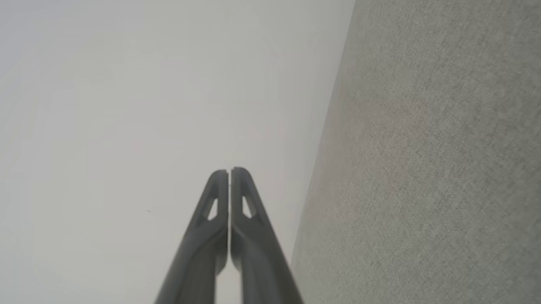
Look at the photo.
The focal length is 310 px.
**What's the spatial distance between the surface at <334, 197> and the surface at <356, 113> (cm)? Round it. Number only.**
10

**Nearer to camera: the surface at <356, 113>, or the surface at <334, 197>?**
surface at <356, 113>

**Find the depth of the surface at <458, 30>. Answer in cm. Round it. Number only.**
18

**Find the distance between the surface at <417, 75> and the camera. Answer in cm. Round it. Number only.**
22

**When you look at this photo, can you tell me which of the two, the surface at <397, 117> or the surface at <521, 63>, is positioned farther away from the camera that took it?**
surface at <397, 117>

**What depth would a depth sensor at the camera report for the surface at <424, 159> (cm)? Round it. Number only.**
21

